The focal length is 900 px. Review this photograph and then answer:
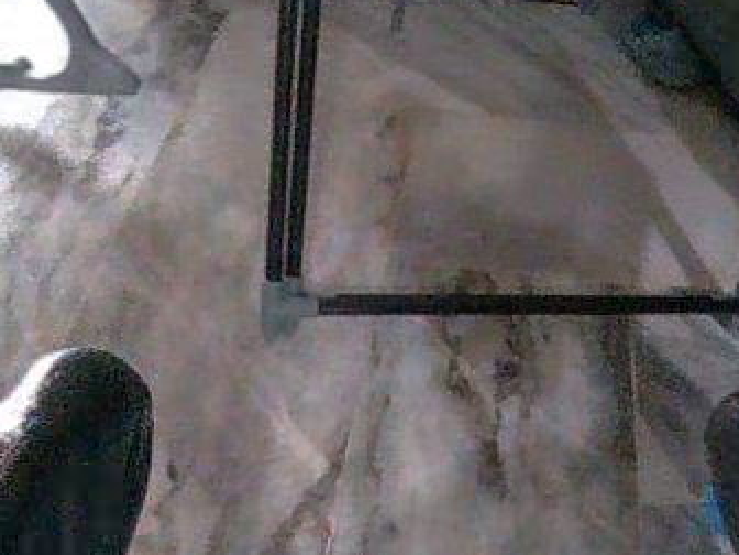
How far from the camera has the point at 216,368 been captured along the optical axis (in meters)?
0.844

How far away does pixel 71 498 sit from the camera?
0.076 meters

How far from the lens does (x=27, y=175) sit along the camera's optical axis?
38.02 inches

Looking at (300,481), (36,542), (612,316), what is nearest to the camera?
(36,542)

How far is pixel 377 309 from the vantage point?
0.876 m

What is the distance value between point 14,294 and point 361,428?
1.174 ft

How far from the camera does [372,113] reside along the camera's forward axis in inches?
45.11

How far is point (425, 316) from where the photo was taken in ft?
3.061

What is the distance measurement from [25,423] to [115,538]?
19mm

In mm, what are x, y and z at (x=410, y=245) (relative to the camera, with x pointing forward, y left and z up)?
(1001, -46, 34)

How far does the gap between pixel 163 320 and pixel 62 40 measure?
0.375m

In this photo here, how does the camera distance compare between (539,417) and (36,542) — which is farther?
(539,417)

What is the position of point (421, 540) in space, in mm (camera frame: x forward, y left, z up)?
(765, -46, -231)

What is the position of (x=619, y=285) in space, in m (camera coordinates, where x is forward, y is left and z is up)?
(1.033, -0.289, -0.010)

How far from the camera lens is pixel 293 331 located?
891mm

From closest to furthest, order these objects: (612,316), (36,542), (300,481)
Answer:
(36,542) < (300,481) < (612,316)

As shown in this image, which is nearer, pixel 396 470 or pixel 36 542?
pixel 36 542

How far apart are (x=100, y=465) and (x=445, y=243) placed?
3.086 feet

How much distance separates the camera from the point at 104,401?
0.285ft

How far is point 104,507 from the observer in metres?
0.085

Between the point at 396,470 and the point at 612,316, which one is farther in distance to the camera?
the point at 612,316

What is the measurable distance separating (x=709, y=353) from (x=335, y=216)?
0.440 m

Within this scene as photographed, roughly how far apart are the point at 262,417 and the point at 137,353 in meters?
0.135
